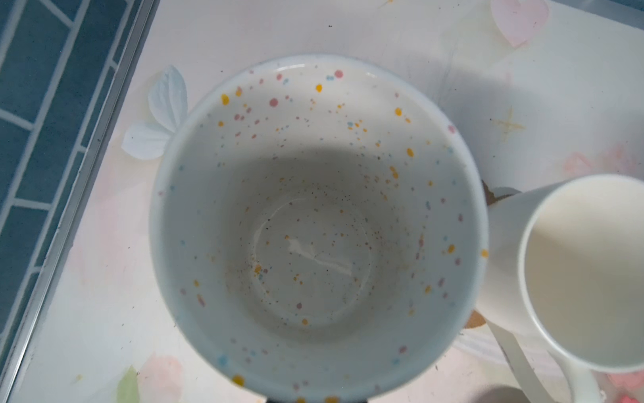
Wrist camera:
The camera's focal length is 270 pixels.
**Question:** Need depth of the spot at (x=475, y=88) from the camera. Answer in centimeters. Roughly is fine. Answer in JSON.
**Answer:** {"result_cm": 25}

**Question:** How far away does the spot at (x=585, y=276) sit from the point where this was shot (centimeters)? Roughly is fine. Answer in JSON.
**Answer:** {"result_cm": 15}

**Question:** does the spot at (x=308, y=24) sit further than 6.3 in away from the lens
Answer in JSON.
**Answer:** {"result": true}

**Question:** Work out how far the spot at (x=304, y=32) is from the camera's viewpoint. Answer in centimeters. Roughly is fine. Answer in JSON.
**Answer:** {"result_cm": 26}

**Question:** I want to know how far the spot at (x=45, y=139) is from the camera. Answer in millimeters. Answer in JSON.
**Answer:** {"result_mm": 244}

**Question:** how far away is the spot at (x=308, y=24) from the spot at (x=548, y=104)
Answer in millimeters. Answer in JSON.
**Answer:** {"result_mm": 227}

